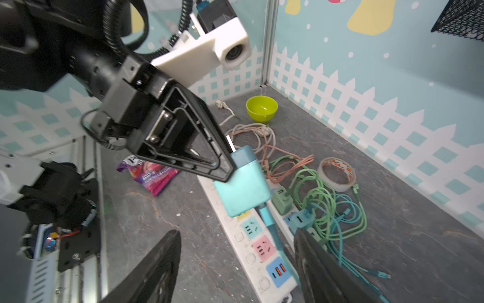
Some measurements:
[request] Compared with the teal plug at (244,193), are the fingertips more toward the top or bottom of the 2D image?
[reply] bottom
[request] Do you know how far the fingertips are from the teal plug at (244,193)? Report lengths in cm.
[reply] 4.9
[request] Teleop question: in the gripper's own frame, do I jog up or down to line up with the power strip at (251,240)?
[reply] down
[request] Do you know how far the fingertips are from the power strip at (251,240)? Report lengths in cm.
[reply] 27.8
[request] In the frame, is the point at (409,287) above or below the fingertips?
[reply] below
